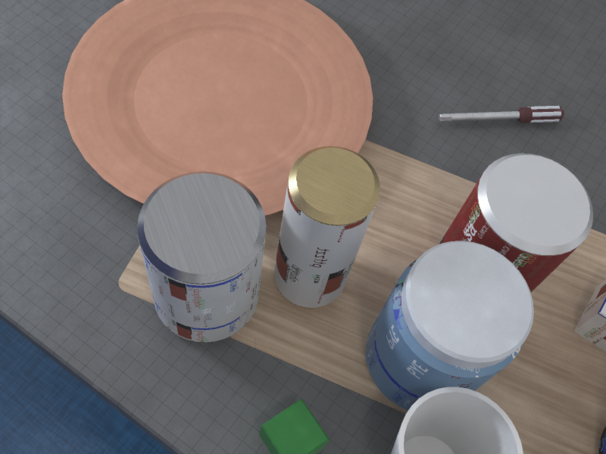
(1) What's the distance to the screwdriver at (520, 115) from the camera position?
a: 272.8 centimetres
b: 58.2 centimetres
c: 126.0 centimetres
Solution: b
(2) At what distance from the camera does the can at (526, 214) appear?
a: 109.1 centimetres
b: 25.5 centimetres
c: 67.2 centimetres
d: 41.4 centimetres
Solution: d
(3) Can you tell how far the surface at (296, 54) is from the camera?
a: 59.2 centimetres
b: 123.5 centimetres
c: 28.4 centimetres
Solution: a
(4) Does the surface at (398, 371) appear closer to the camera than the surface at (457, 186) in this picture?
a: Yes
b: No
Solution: a
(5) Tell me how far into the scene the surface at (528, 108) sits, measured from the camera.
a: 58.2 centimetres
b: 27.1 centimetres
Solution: a
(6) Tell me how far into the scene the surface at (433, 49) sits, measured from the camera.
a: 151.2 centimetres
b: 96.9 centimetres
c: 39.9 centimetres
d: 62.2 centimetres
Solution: d
